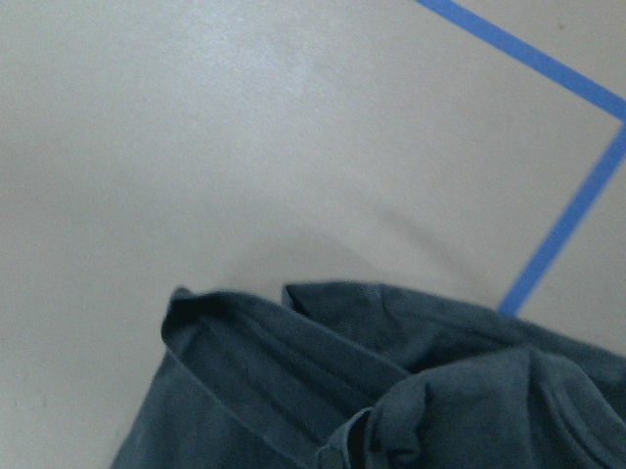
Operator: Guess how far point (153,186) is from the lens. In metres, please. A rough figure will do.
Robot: Depth: 0.28 m.
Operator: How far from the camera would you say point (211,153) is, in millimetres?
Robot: 271 mm.
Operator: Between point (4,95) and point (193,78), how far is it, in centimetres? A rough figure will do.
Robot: Roughly 14 cm.
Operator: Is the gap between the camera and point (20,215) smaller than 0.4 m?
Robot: yep
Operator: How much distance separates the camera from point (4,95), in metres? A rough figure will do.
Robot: About 0.30 m.
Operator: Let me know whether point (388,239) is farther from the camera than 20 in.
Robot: nope
